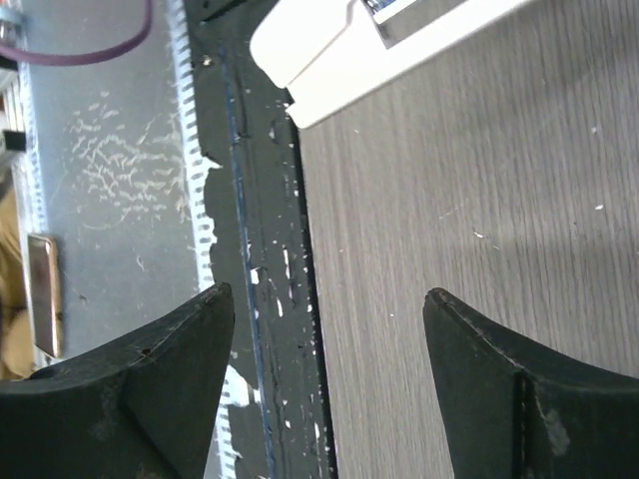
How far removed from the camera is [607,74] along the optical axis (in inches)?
7.15

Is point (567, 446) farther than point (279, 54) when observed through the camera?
No

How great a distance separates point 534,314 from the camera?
20.7 centimetres

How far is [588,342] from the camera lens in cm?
19.2

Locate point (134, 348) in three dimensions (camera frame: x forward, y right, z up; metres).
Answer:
(0.090, -0.038, -0.023)

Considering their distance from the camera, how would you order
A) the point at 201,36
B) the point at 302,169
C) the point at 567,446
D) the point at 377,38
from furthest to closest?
the point at 201,36 → the point at 302,169 → the point at 377,38 → the point at 567,446

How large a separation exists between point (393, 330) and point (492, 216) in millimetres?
91

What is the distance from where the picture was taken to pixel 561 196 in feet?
0.64

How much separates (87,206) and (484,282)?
1.527 ft

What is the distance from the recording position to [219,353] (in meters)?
0.13

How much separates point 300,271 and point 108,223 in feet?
0.93

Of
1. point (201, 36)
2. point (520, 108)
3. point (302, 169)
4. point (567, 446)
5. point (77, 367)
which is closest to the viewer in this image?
point (567, 446)

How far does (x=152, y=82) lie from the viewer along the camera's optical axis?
1.329 feet

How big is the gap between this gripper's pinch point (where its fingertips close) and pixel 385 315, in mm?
122

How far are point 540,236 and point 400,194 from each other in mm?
80

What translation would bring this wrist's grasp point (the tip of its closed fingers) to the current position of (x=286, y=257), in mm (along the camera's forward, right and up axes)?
(165, -27, 6)

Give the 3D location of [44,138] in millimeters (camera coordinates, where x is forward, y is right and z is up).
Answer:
(581, -362, 134)

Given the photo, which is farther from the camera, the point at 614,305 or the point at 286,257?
the point at 286,257

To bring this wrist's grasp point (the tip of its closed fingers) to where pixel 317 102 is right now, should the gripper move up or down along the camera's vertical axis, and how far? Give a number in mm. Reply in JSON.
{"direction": "up", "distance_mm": 66}

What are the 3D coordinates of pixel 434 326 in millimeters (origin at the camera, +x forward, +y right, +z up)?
(133, 36, -27)

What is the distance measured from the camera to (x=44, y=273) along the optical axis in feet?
1.91

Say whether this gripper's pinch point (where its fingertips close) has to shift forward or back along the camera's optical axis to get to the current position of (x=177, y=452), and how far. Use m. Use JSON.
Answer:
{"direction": "back", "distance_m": 0.051}

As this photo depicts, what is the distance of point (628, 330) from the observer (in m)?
0.18

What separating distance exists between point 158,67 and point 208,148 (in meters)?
0.11

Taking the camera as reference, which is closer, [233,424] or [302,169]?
[302,169]

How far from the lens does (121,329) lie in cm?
48.2

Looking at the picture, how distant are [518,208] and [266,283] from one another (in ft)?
0.62
